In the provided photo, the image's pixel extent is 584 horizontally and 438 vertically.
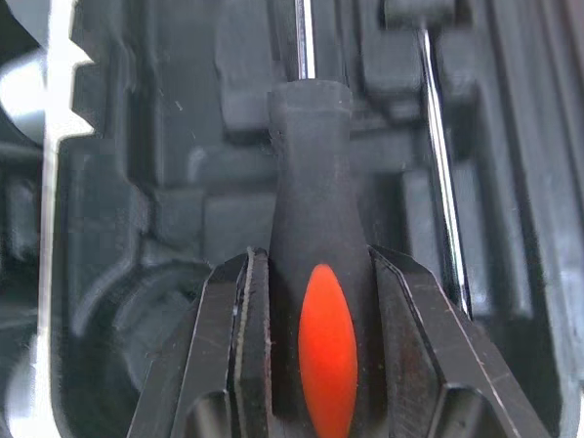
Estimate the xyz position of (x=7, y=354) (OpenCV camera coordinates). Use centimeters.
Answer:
(-8.9, 4.3, 11.9)

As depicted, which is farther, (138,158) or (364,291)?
(138,158)

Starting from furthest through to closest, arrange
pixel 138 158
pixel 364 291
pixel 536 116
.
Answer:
pixel 138 158 > pixel 536 116 > pixel 364 291

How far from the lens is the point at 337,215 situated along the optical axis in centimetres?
8.6

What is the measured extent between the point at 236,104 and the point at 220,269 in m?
0.064

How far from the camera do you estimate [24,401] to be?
118 millimetres

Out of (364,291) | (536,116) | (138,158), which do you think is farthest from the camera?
(138,158)

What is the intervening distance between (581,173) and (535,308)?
0.037 m

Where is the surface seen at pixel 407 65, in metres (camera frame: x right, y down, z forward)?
(0.035, -0.046, 0.115)

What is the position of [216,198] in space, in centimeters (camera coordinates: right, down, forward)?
(-2.4, -0.6, 12.1)

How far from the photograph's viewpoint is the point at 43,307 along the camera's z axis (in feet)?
0.391

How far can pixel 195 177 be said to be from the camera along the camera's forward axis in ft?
0.407

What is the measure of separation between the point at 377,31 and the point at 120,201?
9.7 centimetres

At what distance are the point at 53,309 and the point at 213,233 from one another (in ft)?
0.181

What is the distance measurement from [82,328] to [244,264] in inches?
2.54

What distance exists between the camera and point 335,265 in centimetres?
8.2

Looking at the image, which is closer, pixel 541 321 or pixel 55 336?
pixel 541 321

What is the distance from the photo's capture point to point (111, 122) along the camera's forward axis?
0.421 feet

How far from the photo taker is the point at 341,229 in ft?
0.279

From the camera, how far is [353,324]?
0.078 metres

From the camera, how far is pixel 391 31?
0.117m

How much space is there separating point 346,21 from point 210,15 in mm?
49

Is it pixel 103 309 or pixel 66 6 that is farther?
pixel 66 6
